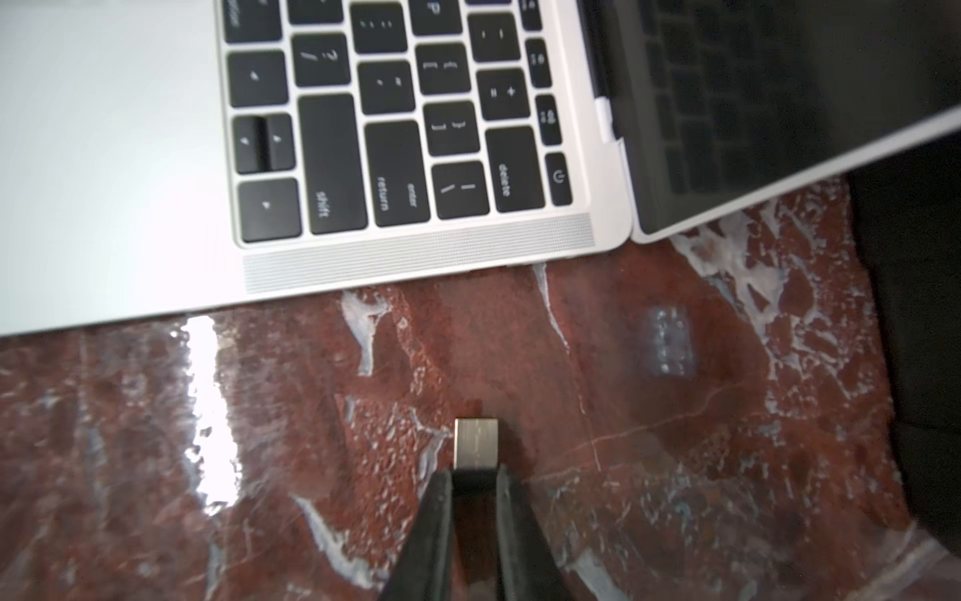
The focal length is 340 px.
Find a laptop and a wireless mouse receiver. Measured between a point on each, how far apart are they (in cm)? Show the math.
Laptop: at (103, 181), depth ≈ 9.2 cm
Wireless mouse receiver: at (476, 441), depth ≈ 9.9 cm
Offset across the image ≈ 12.3 cm
Depth offset = 9.9 - 9.2 = 0.7 cm
Distance = √(offset across the image² + depth offset²) = √(12.3² + 0.7²) = 12.3 cm
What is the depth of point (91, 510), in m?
0.09
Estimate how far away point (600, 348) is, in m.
0.12
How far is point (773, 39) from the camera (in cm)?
7.0
